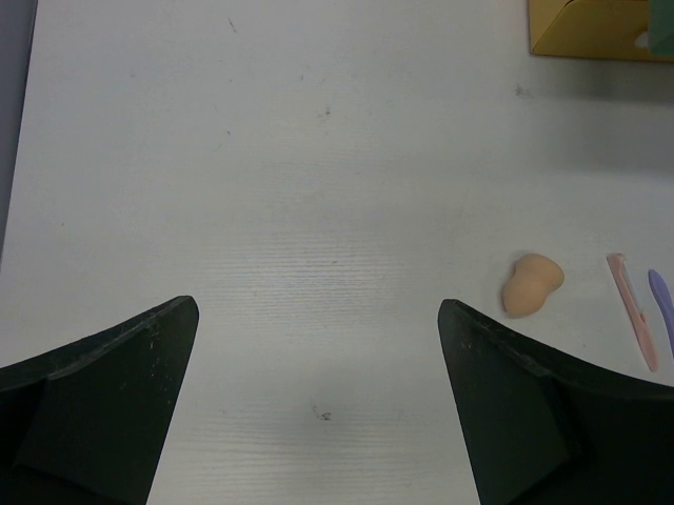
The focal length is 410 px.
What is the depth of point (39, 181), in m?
0.367
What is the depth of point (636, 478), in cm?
5.8
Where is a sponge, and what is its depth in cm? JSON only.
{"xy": [531, 283], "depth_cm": 33.5}
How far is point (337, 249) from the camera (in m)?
0.363
